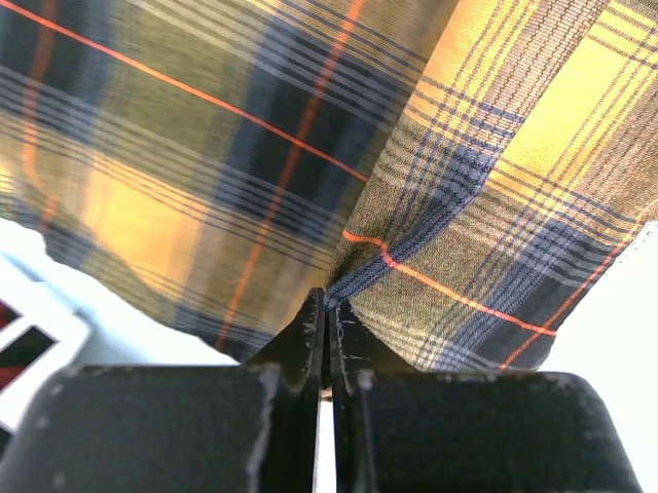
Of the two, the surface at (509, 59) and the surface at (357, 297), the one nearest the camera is the surface at (509, 59).
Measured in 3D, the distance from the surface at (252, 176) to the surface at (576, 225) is 0.122 metres.
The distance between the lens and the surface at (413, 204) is 0.131 metres.
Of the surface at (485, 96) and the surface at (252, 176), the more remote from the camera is the surface at (252, 176).
